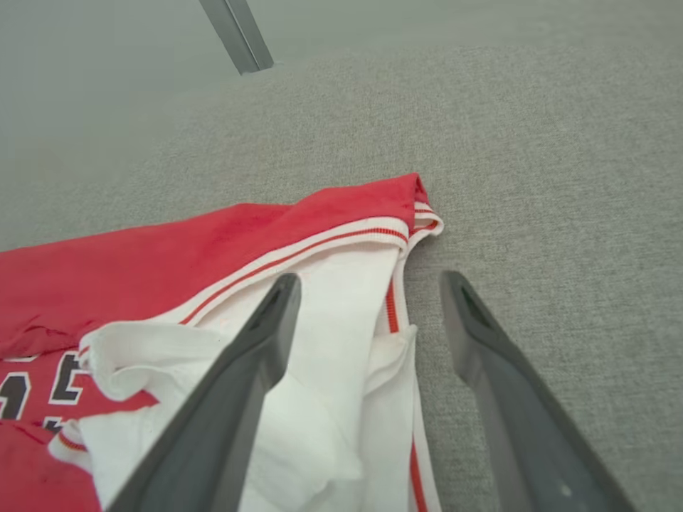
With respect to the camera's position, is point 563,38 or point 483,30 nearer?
point 563,38

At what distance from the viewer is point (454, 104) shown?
21.9 cm

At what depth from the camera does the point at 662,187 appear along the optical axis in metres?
0.15

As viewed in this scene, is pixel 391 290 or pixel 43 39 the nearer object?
pixel 391 290

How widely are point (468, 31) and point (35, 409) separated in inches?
15.08

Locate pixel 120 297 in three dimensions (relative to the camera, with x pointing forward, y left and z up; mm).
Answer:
(196, 121, -23)

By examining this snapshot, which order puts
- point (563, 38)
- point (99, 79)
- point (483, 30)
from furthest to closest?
point (99, 79) → point (483, 30) → point (563, 38)

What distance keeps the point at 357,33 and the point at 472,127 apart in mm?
521

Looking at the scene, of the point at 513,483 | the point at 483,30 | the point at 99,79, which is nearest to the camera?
the point at 513,483

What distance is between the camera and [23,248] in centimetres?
25.2

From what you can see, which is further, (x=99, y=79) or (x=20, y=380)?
(x=99, y=79)

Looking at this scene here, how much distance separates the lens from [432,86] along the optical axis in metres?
0.24

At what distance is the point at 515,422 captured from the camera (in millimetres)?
63

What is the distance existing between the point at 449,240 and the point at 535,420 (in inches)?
4.29

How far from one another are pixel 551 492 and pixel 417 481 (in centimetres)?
7.4

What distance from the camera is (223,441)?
2.44 inches

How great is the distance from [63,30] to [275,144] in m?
0.68

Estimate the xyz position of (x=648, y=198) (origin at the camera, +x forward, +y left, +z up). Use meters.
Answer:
(0.146, -0.136, 0.026)

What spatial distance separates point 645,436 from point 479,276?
76 millimetres

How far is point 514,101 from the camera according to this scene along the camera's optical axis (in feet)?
0.68

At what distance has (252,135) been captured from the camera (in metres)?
0.26

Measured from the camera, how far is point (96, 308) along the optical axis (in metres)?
0.20

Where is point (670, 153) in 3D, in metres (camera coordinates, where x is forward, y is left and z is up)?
(0.156, -0.158, 0.049)
